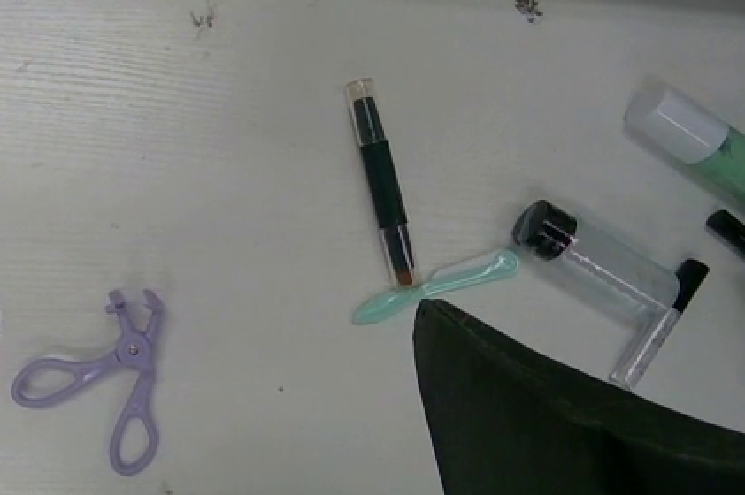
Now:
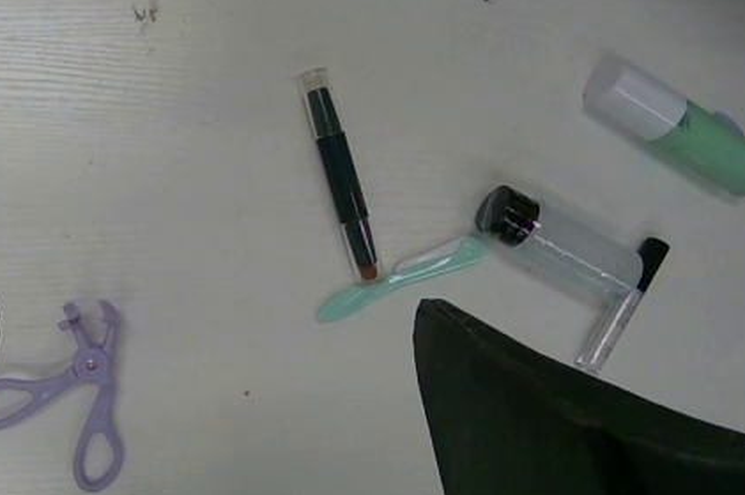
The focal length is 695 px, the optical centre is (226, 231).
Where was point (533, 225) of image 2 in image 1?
[570, 240]
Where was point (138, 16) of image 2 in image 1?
[196, 22]
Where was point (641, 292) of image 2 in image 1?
[678, 312]
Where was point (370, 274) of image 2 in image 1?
[407, 280]
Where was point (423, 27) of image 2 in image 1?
[468, 44]
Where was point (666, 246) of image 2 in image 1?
[705, 268]
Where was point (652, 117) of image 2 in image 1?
[692, 141]
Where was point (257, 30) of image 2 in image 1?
[308, 40]
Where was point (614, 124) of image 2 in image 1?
[655, 147]
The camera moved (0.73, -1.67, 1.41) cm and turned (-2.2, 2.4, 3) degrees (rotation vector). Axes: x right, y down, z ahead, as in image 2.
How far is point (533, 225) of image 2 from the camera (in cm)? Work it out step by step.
Same point in image 1: (570, 240)
Lens distortion: small
With the camera's turn undone = (570, 240) rotated by (2.2, -2.4, -3) degrees = (534, 196)
Parallax in y = 196 - 225 = -29 px
Pixels from centre = 196 - 231 = -35 px
Depth = (focal length * move down - pixels from centre * move ahead) / parallax = (695 * (-1.67) - (-35) * 1.41) / (-29) = (-1160.65 - (-49.35)) / (-29) = -1111.3 / (-29) = 38.3 cm
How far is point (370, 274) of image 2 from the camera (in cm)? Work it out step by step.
Same point in image 1: (407, 280)
Lens distortion: small
With the camera's turn undone = (407, 280) rotated by (2.2, -2.4, -3) degrees = (378, 244)
Parallax in y = 244 - 274 = -30 px
Pixels from centre = 244 - 231 = 13 px
Depth = (focal length * move down - pixels from centre * move ahead) / parallax = (695 * (-1.67) - 13 * 1.41) / (-30) = (-1160.65 - 18.33) / (-30) = -1178.98 / (-30) = 39.3 cm
